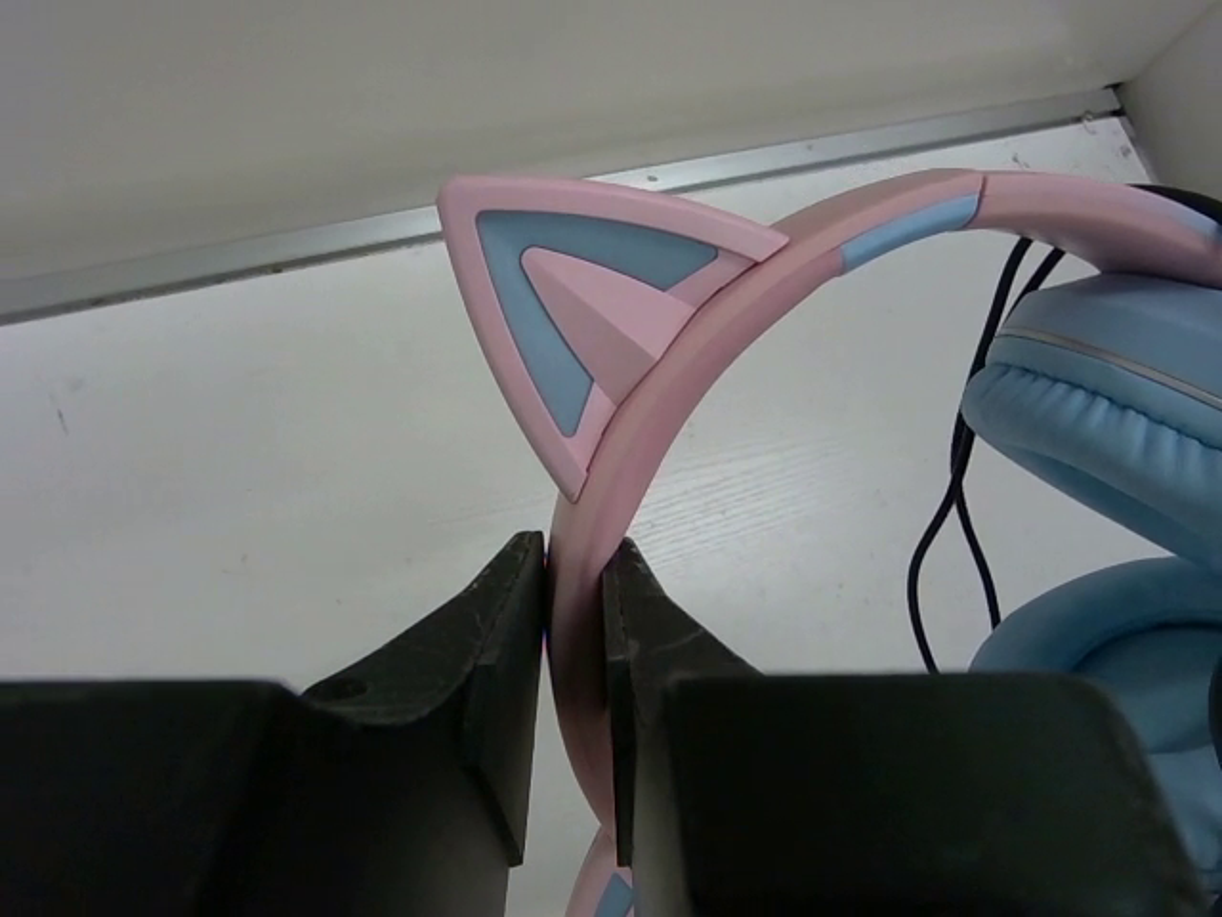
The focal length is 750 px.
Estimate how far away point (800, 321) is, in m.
0.511
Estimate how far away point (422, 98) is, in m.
0.421
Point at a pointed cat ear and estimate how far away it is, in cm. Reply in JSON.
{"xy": [583, 276], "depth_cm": 11.3}
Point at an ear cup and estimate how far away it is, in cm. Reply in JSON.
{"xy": [1096, 392], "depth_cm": 13.0}
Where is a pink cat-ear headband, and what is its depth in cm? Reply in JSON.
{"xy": [613, 297], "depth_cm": 11.5}
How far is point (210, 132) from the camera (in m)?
0.397
